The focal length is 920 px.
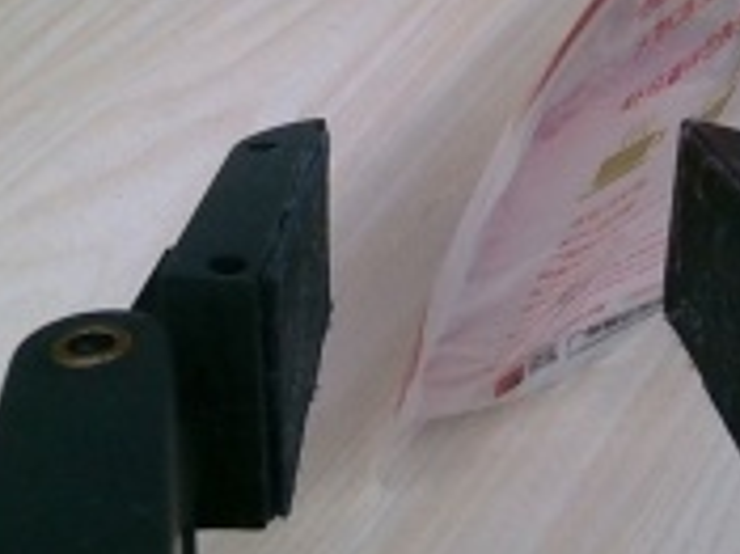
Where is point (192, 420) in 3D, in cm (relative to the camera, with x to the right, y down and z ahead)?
(-1.6, 1.3, 8.5)

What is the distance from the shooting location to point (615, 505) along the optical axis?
219mm

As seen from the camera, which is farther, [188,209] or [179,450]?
[188,209]

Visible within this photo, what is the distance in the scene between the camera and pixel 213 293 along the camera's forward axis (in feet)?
0.264

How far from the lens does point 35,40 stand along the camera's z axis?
0.262 meters

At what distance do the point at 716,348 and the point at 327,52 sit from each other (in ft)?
0.640

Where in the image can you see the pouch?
(699, 61)

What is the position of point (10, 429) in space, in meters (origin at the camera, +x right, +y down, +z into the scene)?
(-0.025, 0.010, 0.067)

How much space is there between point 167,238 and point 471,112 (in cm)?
9.4

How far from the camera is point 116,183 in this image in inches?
9.65

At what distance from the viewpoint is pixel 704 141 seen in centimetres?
10.2

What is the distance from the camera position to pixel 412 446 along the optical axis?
0.222 meters

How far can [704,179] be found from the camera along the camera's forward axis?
99mm

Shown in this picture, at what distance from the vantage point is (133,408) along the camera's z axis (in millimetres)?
69

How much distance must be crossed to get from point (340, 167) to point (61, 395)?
0.188 m

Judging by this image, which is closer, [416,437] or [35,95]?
[416,437]

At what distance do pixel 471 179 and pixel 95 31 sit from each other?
117mm

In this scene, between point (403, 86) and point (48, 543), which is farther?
point (403, 86)
